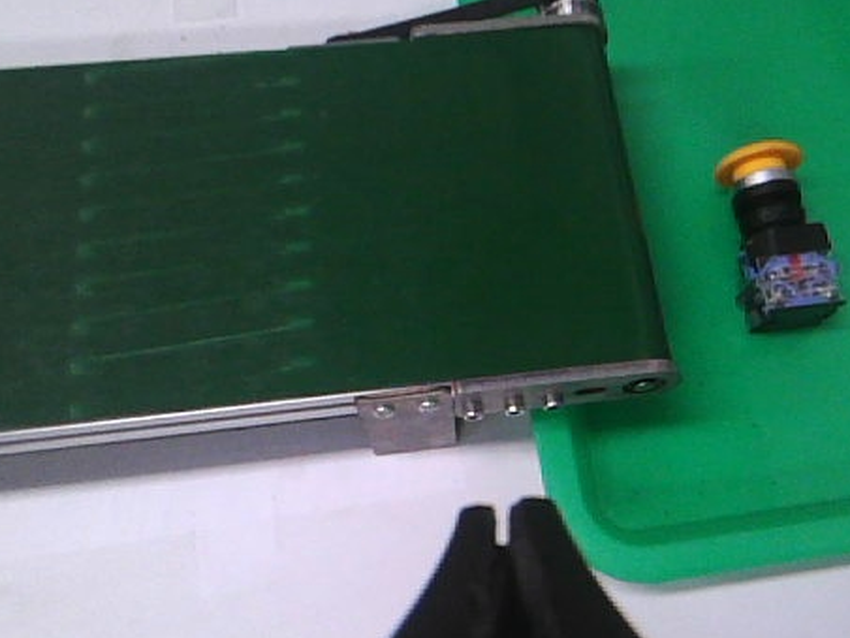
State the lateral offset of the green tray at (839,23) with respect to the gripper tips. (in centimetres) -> right by 16.4 cm
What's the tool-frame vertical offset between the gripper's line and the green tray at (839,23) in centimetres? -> up by 4.7 cm
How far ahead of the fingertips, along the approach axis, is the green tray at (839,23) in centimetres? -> 40.1 cm
